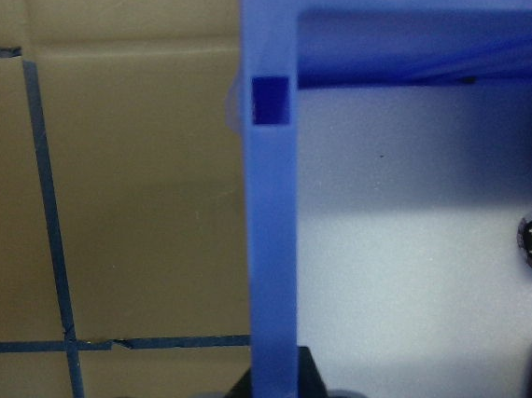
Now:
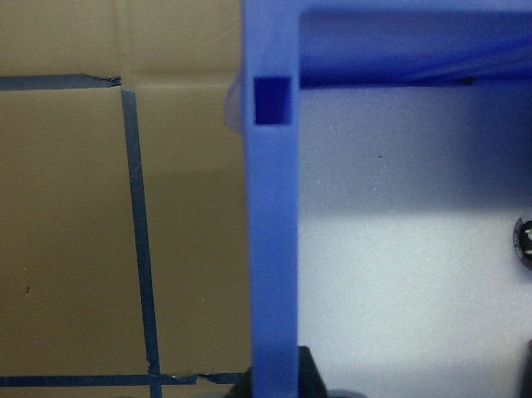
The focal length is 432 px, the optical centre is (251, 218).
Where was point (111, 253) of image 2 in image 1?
[20, 221]
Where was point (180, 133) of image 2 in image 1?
[80, 103]
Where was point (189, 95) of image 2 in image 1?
[87, 65]
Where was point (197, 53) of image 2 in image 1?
[93, 23]
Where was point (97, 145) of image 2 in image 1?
[1, 116]
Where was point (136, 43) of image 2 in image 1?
[34, 13]
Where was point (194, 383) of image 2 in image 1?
[110, 348]
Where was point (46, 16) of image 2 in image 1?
out of view
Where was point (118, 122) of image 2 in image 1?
[20, 92]
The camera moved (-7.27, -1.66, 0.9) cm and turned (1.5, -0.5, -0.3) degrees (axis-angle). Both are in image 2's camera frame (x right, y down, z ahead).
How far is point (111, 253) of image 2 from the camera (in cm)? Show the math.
Same point in image 1: (20, 221)
Lens distortion: small
Corrected for the turn = (20, 221) rotated by (-1.5, 0.5, 0.3) degrees = (25, 231)
Shift in x = 25 - 111 = -86 px
Pixels from centre = 25 - 251 = -226 px
Depth = (focal length * move right - pixels from centre * move ahead) / shift = (432 * (-7.27) - (-226) * 0.9) / (-86) = (-3140.64 - (-203.4)) / (-86) = -2937.24 / (-86) = 34.2 cm
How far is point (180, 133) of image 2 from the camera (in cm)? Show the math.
Same point in image 1: (80, 103)
Lens distortion: small
Corrected for the turn = (80, 103) rotated by (-1.5, 0.5, 0.3) degrees = (86, 115)
Shift in x = 86 - 180 = -94 px
Pixels from centre = 86 - 251 = -165 px
Depth = (focal length * move right - pixels from centre * move ahead) / shift = (432 * (-7.27) - (-165) * 0.9) / (-94) = (-3140.64 - (-148.5)) / (-94) = -2992.14 / (-94) = 31.8 cm
